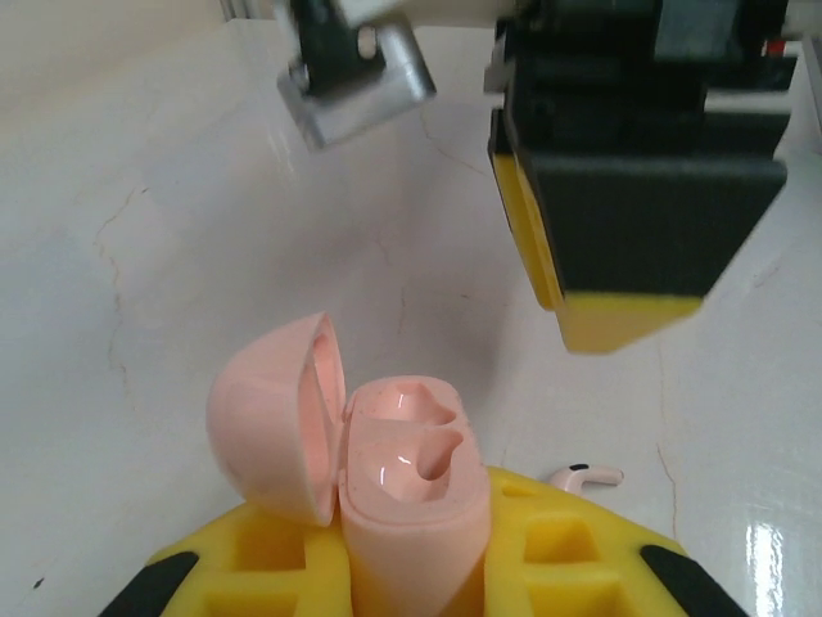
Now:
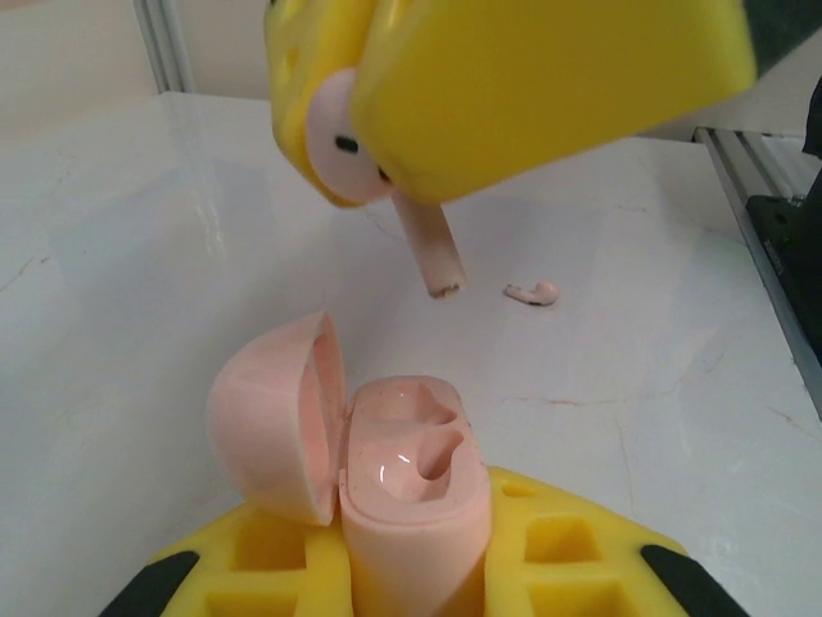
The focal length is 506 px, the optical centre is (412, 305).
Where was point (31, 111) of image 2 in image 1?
[115, 48]
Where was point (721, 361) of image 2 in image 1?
[772, 281]
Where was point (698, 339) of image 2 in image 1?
[751, 259]
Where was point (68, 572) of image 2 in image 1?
[192, 440]
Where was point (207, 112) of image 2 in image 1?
[272, 38]
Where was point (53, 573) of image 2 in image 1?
[181, 440]
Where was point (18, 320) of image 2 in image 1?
[130, 244]
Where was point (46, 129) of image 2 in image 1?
[129, 64]
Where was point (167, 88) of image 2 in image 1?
[233, 15]
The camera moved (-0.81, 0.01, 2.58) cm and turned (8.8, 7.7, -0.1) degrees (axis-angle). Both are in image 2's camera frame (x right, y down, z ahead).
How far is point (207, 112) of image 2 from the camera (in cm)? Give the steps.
In image 1: (272, 38)
Lens distortion: small
With the camera's turn undone = (272, 38) rotated by (-8.8, -7.7, 0.1) degrees = (208, 121)
Parallax in y = 121 - 112 = 9 px, too small to triangulate
Depth ≈ 63.3 cm
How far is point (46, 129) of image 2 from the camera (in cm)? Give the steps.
In image 1: (129, 64)
Lens distortion: small
With the camera's turn undone = (129, 64) rotated by (-8.8, -7.7, 0.1) degrees = (54, 137)
Parallax in x = 54 - 46 = 8 px, too small to triangulate
Depth ≈ 59.6 cm
